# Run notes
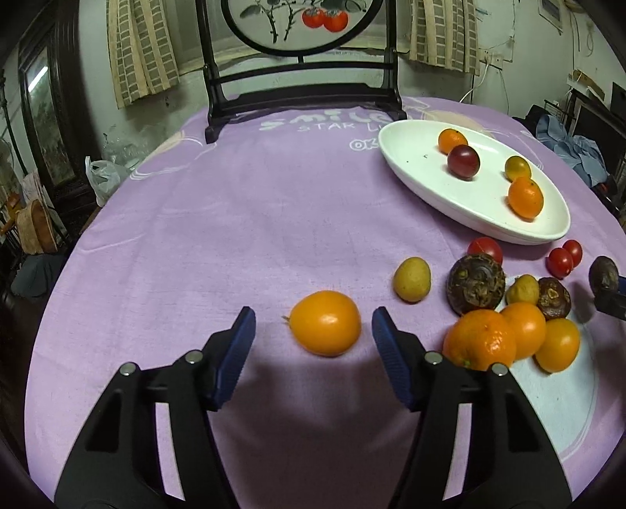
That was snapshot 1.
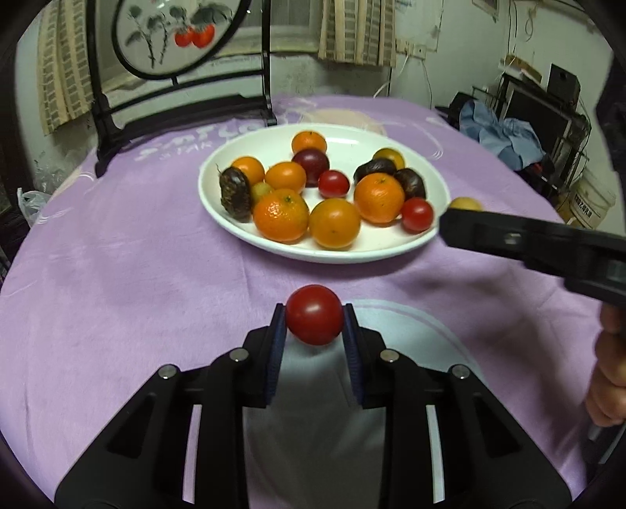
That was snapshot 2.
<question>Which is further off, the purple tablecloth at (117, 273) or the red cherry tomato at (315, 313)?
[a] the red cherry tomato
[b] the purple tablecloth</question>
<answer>b</answer>
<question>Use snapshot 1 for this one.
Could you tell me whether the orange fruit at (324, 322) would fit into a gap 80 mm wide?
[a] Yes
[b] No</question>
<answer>a</answer>
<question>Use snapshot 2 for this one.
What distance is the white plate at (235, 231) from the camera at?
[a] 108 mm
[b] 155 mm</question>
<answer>b</answer>
